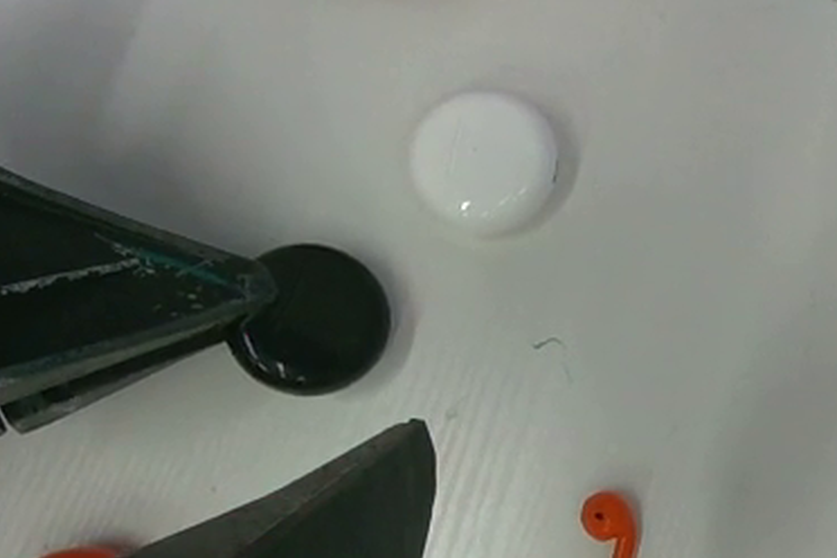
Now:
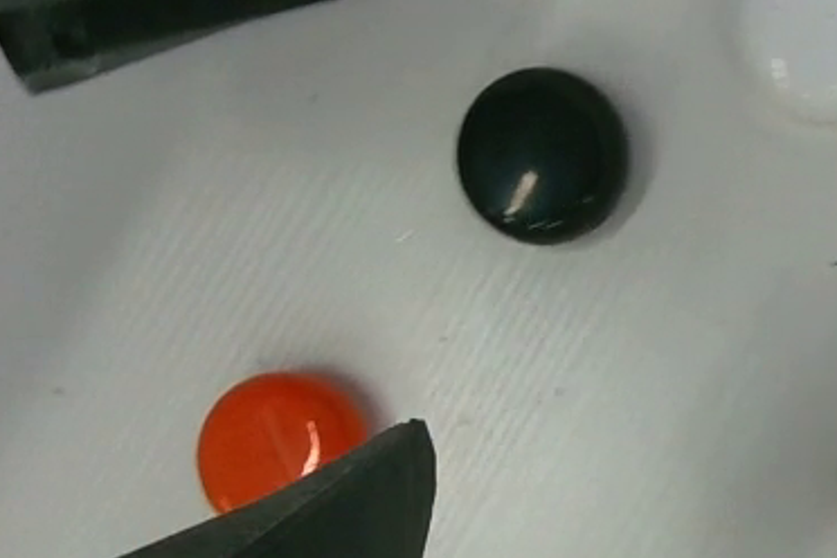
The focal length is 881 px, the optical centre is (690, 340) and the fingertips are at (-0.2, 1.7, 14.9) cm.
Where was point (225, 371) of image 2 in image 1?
out of view
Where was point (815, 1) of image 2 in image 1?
[465, 140]
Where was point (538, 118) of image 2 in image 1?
[303, 283]
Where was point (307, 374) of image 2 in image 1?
[91, 546]
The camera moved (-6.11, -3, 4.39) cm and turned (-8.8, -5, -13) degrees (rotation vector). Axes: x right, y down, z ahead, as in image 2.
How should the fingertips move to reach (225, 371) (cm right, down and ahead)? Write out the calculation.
Same point in image 1: out of view, so can't triangulate
Estimated depth ≈ 26.5 cm
Right of the camera = (x − centre x) × depth ÷ focal length = (225 − 690) × 26.5 ÷ 881 = -14.0 cm
Down from the camera = (y − centre y) × depth ÷ focal length = (371 − 340) × 26.5 ÷ 881 = 0.9 cm
Offset = (right, down, depth) − fingertips = (-14.0, 0.9, 26.5) − (-0.2, 1.7, 14.9) = (-13.8, -0.8, 11.6) cm
Between the fingers? no
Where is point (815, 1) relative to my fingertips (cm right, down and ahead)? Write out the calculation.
Same point in image 1: (465, 140)
Lens distortion: small
With the camera's turn undone = (465, 140) rotated by (8.8, 5, 13) degrees = (603, -42)
Shift in x = 603 − 815 = -212 px
Pixels from centre = 603 − 690 = -87 px
Depth = (focal length × move right − pixels from centre × move ahead) ÷ shift = (881 × (-6.11) − (-87) × 4.39) ÷ (-212) = (-5382.91 − (-381.93)) ÷ (-212) = -5000.98 ÷ (-212) = 23.6 cm
Right of the camera = (x − centre x) × depth ÷ focal length = (815 − 690) × 23.6 ÷ 881 = 3.3 cm
Down from the camera = (y − centre y) × depth ÷ focal length = (1 − 340) × 23.6 ÷ 881 = -9.1 cm
Offset = (right, down, depth) − fingertips = (3.3, -9.1, 23.6) − (-0.2, 1.7, 14.9) = (3.5, -10.8, 8.7) cm
Between the fingers? no
